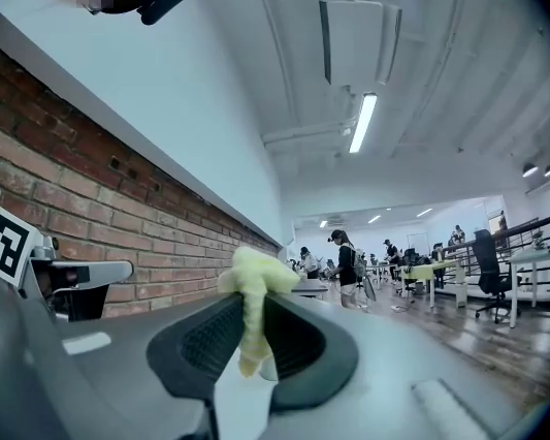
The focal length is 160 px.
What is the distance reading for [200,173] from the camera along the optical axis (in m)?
0.618

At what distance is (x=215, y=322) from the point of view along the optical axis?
74mm

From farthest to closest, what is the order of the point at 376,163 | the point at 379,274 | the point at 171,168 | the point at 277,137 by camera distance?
the point at 379,274 → the point at 376,163 → the point at 277,137 → the point at 171,168

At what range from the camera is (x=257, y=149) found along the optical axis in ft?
5.683

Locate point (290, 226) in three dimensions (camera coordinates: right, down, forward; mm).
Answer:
(339, 147, 3430)

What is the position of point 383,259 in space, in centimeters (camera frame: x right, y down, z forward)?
(348.9, 127.2, 456.5)

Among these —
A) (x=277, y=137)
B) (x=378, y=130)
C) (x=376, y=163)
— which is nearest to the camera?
(x=277, y=137)

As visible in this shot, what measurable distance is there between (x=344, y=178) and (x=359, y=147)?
1.095 meters

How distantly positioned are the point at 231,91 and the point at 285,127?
4.869 ft

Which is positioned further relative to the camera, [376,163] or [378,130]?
[376,163]

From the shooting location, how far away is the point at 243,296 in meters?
0.098

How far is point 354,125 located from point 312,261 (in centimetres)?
311.6

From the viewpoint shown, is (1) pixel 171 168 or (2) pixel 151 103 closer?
(2) pixel 151 103

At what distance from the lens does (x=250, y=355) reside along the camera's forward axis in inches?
4.09

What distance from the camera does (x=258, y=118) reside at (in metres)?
1.996

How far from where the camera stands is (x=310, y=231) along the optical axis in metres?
5.687

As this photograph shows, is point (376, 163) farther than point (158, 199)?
Yes

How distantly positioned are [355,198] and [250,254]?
3.763m

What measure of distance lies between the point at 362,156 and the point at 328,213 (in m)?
1.619

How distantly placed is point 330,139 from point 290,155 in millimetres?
797

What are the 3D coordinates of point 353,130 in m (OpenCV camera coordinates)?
(1.237, -1.344, 2.121)

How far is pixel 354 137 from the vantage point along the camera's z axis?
220.0cm

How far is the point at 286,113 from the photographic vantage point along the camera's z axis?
2080 mm
